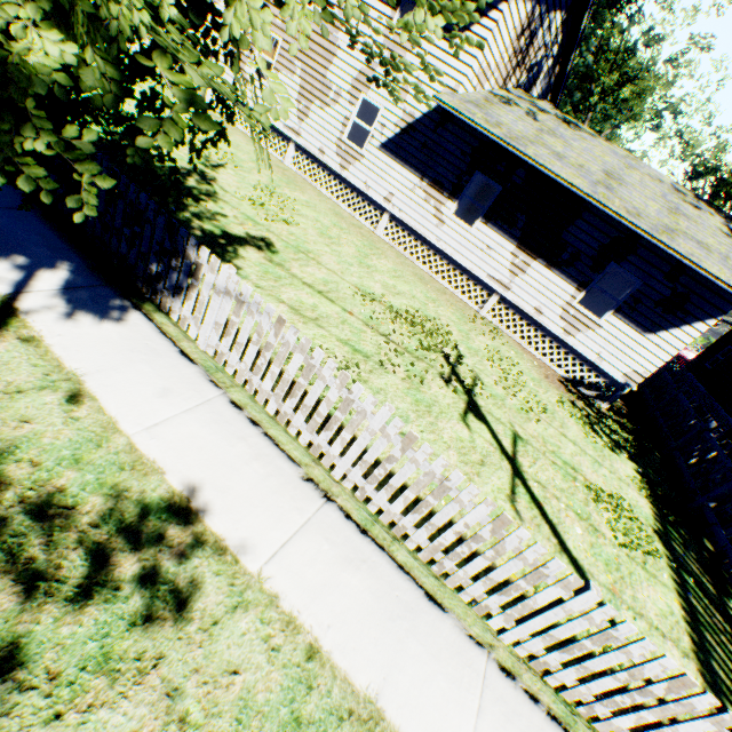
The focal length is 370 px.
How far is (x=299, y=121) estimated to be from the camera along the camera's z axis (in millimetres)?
14172

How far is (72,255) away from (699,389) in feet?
95.4

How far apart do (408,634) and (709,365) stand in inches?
1211

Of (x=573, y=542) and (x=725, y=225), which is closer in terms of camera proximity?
(x=573, y=542)

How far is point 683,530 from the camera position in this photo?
8.34 metres

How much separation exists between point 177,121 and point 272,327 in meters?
2.79

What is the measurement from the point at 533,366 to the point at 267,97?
38.4 feet

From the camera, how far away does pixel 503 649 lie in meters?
3.81

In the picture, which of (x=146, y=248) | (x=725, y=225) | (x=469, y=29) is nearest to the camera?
(x=146, y=248)

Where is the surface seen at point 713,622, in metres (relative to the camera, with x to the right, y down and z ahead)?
(5.91, 4.37, 6.23)

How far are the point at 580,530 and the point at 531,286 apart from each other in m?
8.09

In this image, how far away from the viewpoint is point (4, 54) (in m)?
1.16

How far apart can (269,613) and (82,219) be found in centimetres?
306

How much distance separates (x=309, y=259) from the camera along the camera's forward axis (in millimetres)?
9109

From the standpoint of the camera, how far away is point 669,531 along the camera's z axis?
26.1 ft

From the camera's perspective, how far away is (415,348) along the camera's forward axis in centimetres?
825

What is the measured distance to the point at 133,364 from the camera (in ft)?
13.5

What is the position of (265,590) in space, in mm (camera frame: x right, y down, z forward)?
(-850, 1909, 3109)

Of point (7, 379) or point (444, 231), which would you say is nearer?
point (7, 379)

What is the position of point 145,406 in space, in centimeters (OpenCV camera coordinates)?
(-230, 42, 382)

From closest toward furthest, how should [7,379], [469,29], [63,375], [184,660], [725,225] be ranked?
[184,660]
[7,379]
[63,375]
[469,29]
[725,225]

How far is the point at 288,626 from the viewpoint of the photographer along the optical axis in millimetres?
3000

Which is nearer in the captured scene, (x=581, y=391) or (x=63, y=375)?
(x=63, y=375)
